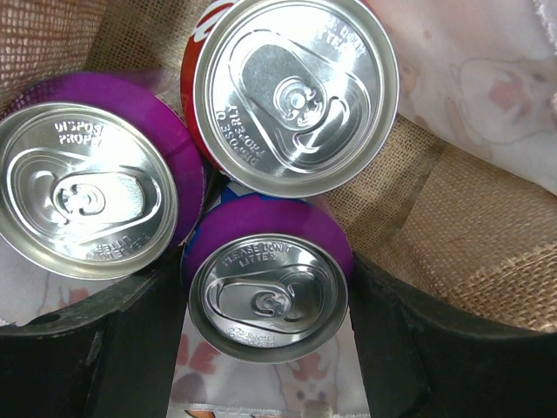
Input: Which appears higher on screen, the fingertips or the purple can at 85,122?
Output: In the picture, the purple can at 85,122 appears higher than the fingertips.
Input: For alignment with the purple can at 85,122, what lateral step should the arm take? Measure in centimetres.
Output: Looks like 4.6 centimetres left.
